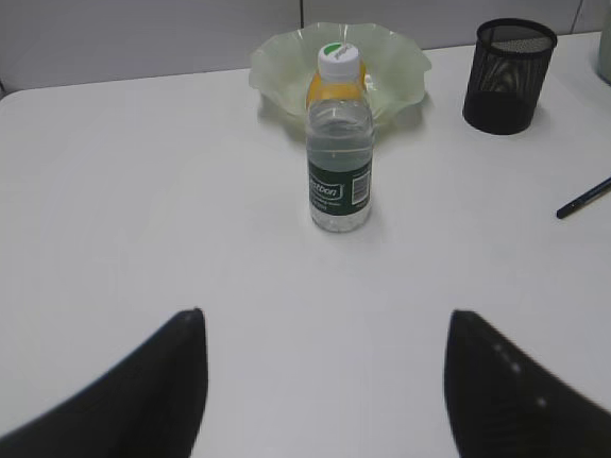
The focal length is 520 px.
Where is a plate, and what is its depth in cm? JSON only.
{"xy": [282, 67], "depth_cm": 65.8}
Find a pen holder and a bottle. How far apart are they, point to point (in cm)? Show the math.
Pen holder: at (509, 75), depth ≈ 55.6 cm
Bottle: at (341, 152), depth ≈ 42.9 cm
Gap across the image ≈ 20.7 cm
Depth gap = 55.6 - 42.9 = 12.7 cm
Distance = √(gap across the image² + depth gap²) = √(20.7² + 12.7²) = 24.3 cm
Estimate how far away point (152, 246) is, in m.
0.49
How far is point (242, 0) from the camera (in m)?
0.65
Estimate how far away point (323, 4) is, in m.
0.68
